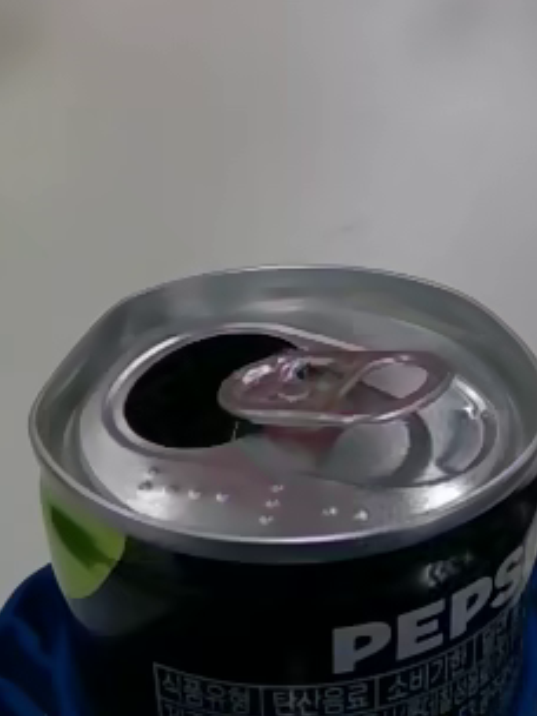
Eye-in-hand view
Need depth of the surface at (123, 126) from the camera. Tell me briefly.
Its depth is about 0.392 m.
Given the surface at (283, 43) and the surface at (521, 269), return the one closer to the camera. Tell me briefly.
The nearer one is the surface at (521, 269).
what is distance of the surface at (135, 229) to the camera
Tell me briefly.
Looks like 0.353 m.
Give the 3D distance separating the surface at (135, 229) and the surface at (521, 269). Tell me briefly.
It's about 0.151 m.
Do you think the surface at (100, 137) or the surface at (130, 5) is closer to the camera? Tell me briefly.
That's the surface at (100, 137).
Give me the depth of the surface at (319, 260). Tell me briefly.
The surface at (319, 260) sits about 0.351 m away.
